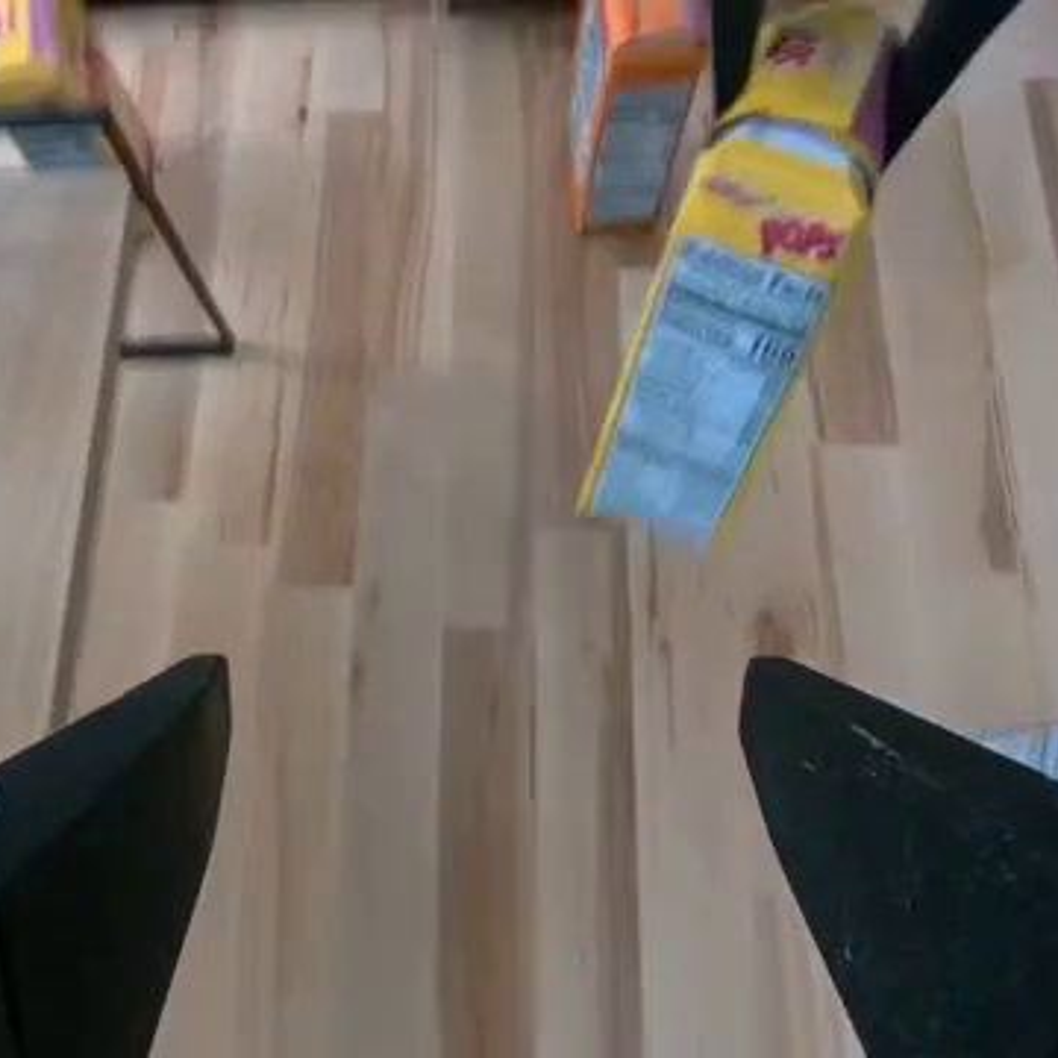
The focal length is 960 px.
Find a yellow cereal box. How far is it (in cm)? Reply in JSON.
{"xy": [774, 204], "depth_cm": 20.1}
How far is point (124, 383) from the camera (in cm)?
51.7
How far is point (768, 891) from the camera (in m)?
0.407
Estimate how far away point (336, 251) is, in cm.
53.0
